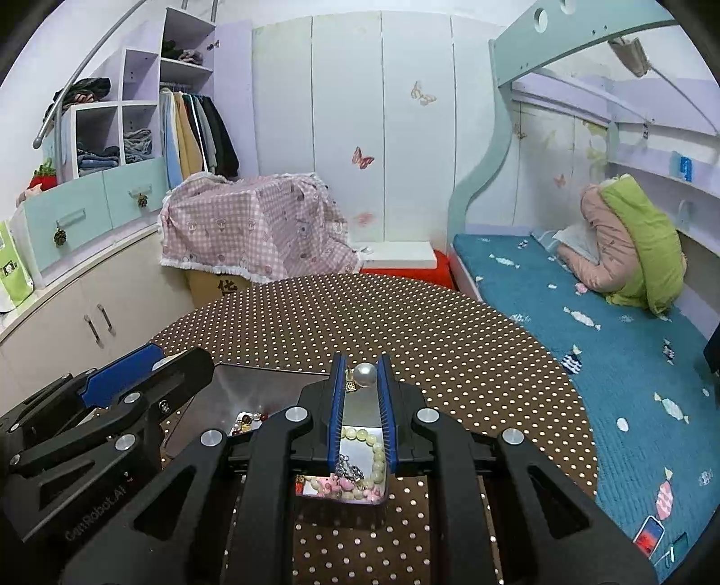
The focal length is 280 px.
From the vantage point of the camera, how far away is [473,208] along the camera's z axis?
4.707 feet

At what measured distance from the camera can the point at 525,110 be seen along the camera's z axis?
1105 millimetres

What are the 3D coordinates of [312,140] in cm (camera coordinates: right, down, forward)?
(-26.0, -84.2, 136.0)

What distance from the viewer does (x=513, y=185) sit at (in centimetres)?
133.7

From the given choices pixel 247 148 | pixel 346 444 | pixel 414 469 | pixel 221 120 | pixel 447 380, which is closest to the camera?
pixel 414 469

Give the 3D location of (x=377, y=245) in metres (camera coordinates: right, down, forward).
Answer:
(0.100, -0.266, 1.548)

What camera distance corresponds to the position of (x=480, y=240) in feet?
4.63

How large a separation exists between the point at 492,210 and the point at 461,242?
30.9 centimetres

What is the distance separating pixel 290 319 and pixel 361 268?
1.00 metres

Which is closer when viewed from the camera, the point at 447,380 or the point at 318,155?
the point at 447,380

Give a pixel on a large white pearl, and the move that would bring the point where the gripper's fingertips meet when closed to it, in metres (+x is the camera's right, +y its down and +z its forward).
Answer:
(365, 375), offset (0.001, 0.000, -0.009)

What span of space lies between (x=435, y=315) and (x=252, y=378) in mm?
252

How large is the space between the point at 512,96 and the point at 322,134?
110.1cm

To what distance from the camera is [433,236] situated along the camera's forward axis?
1.56m

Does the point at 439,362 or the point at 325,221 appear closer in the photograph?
the point at 439,362

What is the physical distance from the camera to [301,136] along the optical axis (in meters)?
1.35

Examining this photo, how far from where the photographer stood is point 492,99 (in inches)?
44.13

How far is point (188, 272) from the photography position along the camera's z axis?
1031 mm

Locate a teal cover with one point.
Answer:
(608, 351)
